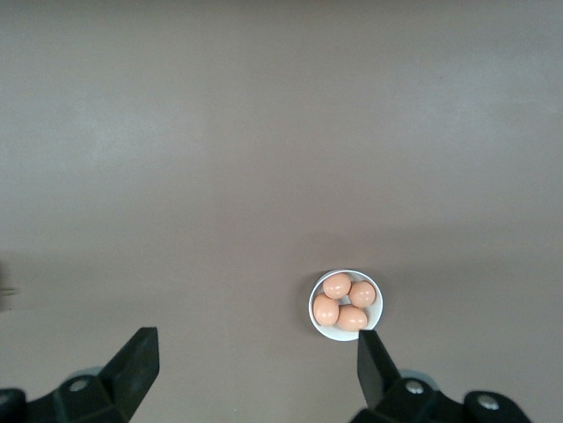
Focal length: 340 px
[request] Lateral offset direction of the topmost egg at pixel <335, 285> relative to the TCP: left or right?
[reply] right
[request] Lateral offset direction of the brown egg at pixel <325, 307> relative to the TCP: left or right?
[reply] right
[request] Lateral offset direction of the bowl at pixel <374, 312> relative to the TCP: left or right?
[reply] right
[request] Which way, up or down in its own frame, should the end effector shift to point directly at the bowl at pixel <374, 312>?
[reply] down
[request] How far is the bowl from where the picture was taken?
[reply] 21.9in
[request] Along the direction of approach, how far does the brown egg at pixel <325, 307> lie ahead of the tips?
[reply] 14.4in
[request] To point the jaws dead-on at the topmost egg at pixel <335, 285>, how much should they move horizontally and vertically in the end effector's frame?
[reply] right 3.8in and down 3.9in
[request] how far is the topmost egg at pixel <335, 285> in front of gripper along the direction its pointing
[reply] 14.3in
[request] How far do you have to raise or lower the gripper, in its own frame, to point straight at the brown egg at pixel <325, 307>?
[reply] down 5.3in
